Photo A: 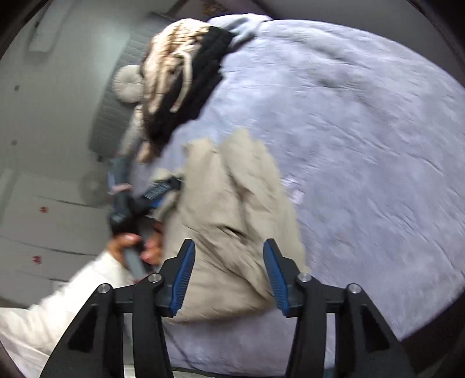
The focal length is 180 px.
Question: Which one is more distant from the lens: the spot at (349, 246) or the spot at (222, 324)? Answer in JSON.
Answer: {"result": "spot at (222, 324)"}

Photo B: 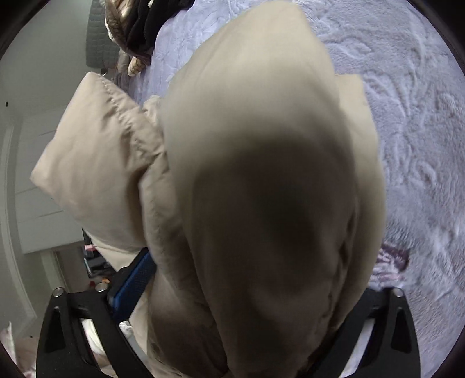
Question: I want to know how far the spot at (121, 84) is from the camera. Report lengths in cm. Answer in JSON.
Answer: {"result_cm": 114.1}

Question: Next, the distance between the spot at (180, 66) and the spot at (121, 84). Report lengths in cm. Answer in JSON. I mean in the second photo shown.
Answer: {"result_cm": 152.1}

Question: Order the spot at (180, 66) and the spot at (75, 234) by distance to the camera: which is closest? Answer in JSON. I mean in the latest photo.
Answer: {"result": "spot at (180, 66)"}

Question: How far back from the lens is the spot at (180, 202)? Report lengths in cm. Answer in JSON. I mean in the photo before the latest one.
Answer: {"result_cm": 24.9}

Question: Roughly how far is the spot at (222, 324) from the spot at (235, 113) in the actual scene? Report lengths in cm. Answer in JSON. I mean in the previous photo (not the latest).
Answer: {"result_cm": 40.0}

